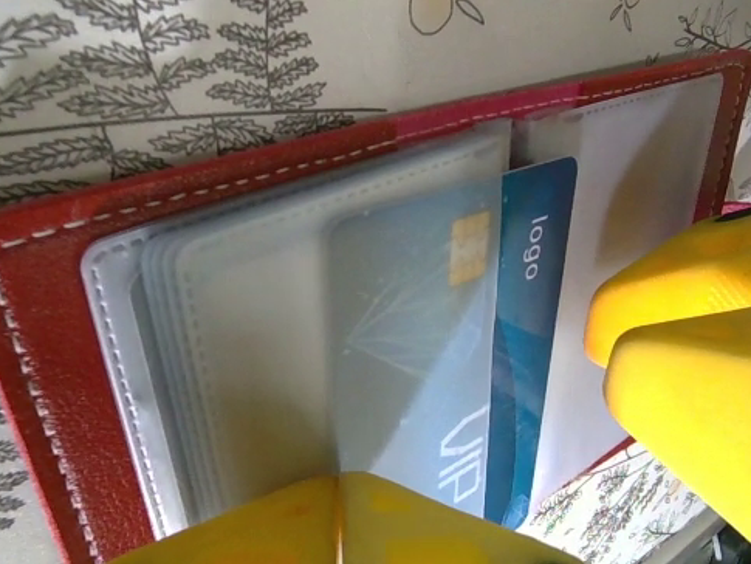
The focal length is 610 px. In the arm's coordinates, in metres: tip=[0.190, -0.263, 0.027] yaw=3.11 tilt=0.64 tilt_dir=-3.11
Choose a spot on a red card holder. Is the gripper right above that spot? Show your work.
Red card holder: at (19, 254)
Where the gripper would land: (291, 457)
Error right in the picture ~ -0.034 m
Error up in the picture ~ 0.047 m
Picture right, in the arm's axes = (cos(yaw), sin(yaw)) = (cos(3.11), sin(3.11)) = (-1.000, 0.032)
Picture up, in the arm's axes = (-sin(yaw), cos(yaw)) = (-0.032, -1.000)
Move = error right * picture right + error up * picture up = -0.034 * (-1.000, 0.032) + 0.047 * (-0.032, -1.000) = (0.032, -0.048) m
Target = tip + move = (0.190, -0.263) + (0.032, -0.048) = (0.222, -0.311) m
Distance to move = sqrt(0.032**2 + (-0.048)**2) = 0.058 m
Lined up (within 0.02 m)? 0.058 >= 0.02, so no
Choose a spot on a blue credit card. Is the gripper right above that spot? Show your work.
Blue credit card: at (438, 363)
Where the gripper would land: (291, 457)
Error right in the picture ~ 0.021 m
Error up in the picture ~ 0.017 m
Picture right, in the arm's axes = (cos(yaw), sin(yaw)) = (cos(3.11), sin(3.11)) = (-1.000, 0.032)
Picture up, in the arm's axes = (-sin(yaw), cos(yaw)) = (-0.032, -1.000)
Move = error right * picture right + error up * picture up = 0.021 * (-1.000, 0.032) + 0.017 * (-0.032, -1.000) = (-0.022, -0.016) m
Target = tip + move = (0.190, -0.263) + (-0.022, -0.016) = (0.168, -0.279) m
Distance to move = sqrt((-0.022)**2 + (-0.016)**2) = 0.027 m
Lined up (within 0.02 m)? 0.027 >= 0.02, so no
